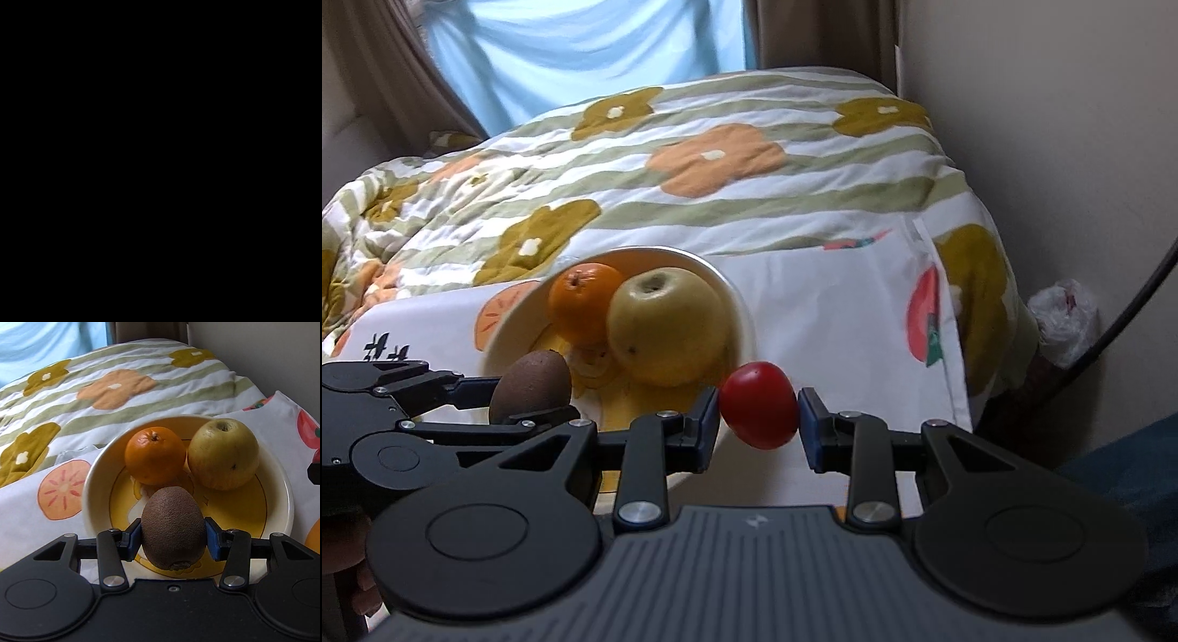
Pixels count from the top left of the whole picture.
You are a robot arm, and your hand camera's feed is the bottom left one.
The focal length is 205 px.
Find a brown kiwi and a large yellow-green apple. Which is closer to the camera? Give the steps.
Brown kiwi: pixel (173, 527), depth: about 12.3 cm
Large yellow-green apple: pixel (223, 453), depth: about 17.1 cm
Compare the depths: 12.3 < 17.1
Closer: brown kiwi
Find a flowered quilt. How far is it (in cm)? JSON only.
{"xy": [96, 376], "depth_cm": 74.0}
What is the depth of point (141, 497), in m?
0.21
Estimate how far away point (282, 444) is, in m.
0.26
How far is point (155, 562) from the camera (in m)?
0.12
